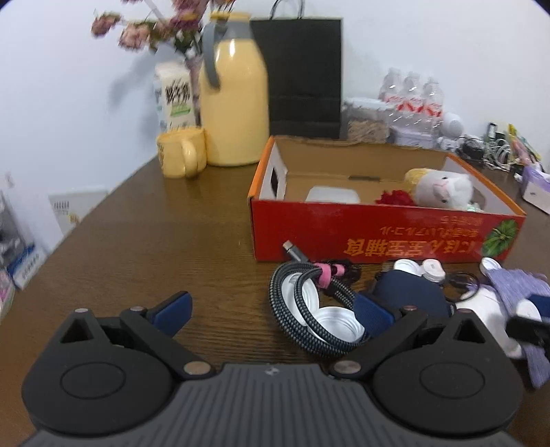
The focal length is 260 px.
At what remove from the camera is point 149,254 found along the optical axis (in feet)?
0.890

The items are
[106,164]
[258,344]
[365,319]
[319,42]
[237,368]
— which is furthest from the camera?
[106,164]

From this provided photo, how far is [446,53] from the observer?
492mm

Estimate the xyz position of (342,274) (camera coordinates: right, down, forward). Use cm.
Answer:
(6.0, 3.8, 21.7)

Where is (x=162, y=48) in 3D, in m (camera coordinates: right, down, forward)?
(-0.325, -0.532, 0.563)

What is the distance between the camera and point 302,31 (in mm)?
451

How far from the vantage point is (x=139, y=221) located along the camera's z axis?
0.332 meters

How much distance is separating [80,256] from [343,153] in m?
0.429

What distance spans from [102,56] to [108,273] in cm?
79.3

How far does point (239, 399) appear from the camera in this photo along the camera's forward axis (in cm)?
4.8

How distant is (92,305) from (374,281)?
0.915 feet

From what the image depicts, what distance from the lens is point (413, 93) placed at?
1.854 ft

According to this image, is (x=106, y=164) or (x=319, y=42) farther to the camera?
(x=106, y=164)

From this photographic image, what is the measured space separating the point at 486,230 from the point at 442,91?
0.613 metres

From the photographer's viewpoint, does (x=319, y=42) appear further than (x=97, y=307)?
Yes

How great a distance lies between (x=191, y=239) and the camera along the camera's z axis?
0.968 ft

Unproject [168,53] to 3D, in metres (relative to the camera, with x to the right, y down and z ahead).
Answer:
(-0.305, -0.514, 0.572)

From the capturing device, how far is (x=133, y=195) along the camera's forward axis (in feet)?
1.330

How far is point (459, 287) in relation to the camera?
0.204m

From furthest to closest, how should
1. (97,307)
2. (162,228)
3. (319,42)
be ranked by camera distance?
(319,42) → (162,228) → (97,307)

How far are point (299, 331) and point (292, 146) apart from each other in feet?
1.081

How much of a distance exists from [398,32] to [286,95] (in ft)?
1.296
